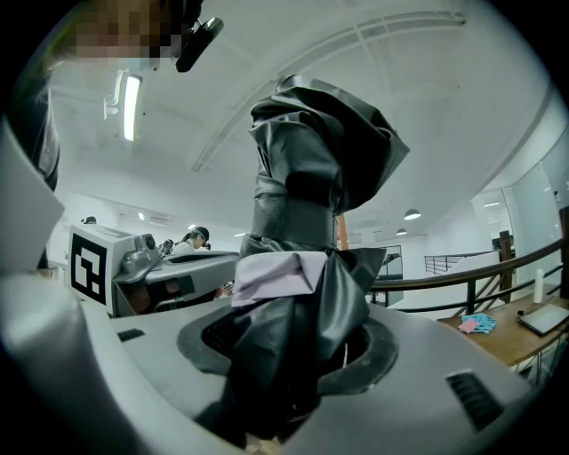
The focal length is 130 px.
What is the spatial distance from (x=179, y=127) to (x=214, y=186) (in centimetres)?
167.0

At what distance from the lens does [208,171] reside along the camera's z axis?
2.837 meters

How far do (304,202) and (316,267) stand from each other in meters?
0.045

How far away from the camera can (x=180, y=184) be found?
2731mm

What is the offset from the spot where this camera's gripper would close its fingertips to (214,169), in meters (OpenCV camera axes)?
(-1.684, -1.439, 2.722)

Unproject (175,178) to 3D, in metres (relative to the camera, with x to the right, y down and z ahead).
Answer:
(-2.672, -1.198, 2.609)

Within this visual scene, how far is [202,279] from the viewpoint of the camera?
11.5cm

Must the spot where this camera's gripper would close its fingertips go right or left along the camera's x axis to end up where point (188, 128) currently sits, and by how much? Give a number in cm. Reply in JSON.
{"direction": "left", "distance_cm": 165.4}

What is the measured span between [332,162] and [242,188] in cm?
372.7

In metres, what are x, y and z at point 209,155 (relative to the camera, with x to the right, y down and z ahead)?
(-1.602, -1.501, 2.396)

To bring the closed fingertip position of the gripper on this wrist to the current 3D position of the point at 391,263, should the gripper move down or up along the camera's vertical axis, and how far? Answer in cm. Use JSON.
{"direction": "down", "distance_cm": 164.5}

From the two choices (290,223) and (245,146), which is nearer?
(290,223)

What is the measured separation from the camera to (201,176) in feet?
9.310

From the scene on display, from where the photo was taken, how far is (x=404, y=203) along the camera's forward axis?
356.5cm

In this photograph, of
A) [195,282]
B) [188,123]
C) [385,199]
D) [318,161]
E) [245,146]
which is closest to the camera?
[318,161]

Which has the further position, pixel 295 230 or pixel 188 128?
pixel 188 128

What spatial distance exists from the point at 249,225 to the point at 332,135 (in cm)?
436.0

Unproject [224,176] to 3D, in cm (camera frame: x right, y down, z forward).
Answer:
(-155.0, -129.3, 309.9)

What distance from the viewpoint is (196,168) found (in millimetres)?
2675

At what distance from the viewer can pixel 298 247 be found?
0.294ft

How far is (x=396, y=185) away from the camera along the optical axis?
2991 millimetres

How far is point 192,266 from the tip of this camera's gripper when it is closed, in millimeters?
86

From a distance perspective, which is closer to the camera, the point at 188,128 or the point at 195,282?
the point at 195,282

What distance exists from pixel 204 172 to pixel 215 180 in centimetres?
33.0

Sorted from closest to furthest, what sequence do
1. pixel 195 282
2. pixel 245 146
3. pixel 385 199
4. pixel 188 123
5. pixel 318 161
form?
pixel 318 161, pixel 195 282, pixel 188 123, pixel 245 146, pixel 385 199

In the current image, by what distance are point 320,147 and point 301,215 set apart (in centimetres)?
5.1

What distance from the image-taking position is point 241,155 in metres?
2.539
